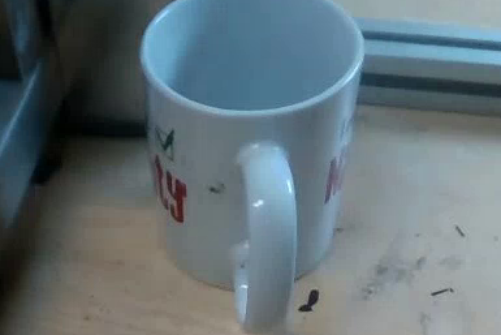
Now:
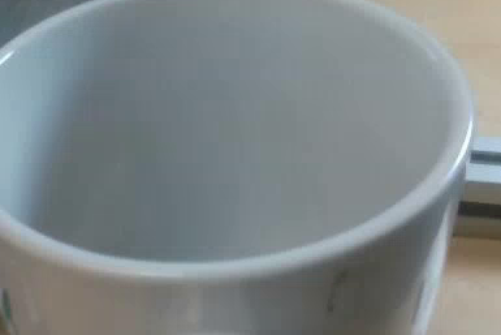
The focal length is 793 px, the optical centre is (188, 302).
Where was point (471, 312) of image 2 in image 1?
[465, 172]
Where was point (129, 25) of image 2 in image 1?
out of view
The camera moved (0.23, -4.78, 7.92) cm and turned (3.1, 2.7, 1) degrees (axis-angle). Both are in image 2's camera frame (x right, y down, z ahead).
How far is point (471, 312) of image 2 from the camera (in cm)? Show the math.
Match in image 1: (465, 172)
Lens distortion: small
Without the rotation = (465, 172) rotated by (-3.1, -2.7, -1) degrees = (420, 213)
Parallax in y = 213 - 312 = -99 px
Pixels from centre = 213 - 302 = -89 px
Depth = (focal length · move down - pixels from centre · move ahead) / parallax = (793 · (-4.78) - (-89) · 7.92) / (-99) = (-3790.54 - (-704.88)) / (-99) = -3085.66 / (-99) = 31.2 cm
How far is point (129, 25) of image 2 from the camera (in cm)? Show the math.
Match in image 1: out of view, so can't triangulate
Depth by eye ≈ 15.3 cm
